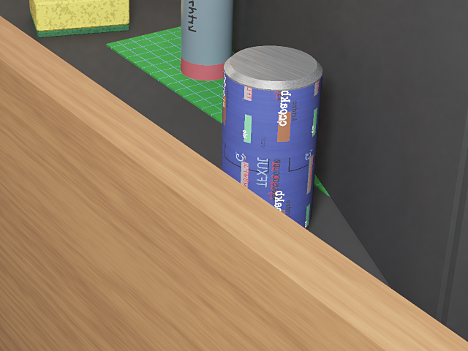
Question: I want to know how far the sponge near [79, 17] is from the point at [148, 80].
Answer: About 124 millimetres.

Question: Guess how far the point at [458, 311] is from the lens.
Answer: About 652 millimetres.

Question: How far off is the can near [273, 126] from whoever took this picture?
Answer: About 722 millimetres.

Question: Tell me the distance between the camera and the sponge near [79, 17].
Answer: About 1070 millimetres.

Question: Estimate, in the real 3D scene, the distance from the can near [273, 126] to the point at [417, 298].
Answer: About 144 millimetres.

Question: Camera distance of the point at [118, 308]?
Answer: About 407 millimetres.

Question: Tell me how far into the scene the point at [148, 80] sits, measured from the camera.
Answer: About 995 millimetres.

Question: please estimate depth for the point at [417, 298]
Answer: About 684 millimetres.

